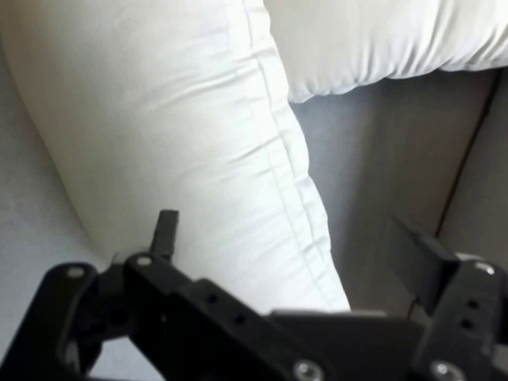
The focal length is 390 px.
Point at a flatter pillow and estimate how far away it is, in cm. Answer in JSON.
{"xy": [151, 81], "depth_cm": 23.1}
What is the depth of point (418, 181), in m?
0.480
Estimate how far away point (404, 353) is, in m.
0.084
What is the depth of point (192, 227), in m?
0.249
